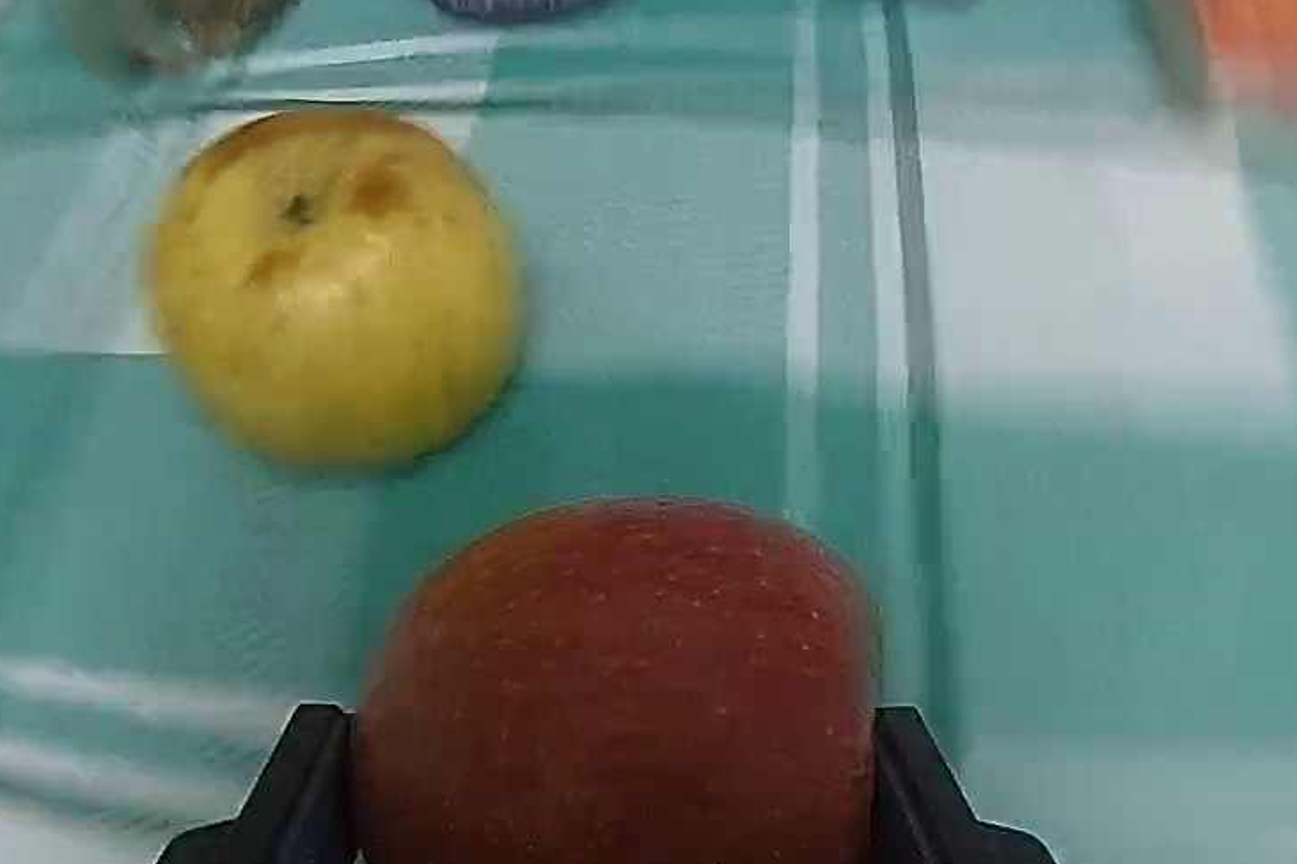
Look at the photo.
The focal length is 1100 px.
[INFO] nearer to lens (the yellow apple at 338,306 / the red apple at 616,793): The red apple.
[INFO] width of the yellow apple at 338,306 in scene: 6.1 cm.
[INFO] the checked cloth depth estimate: 15.1 cm.
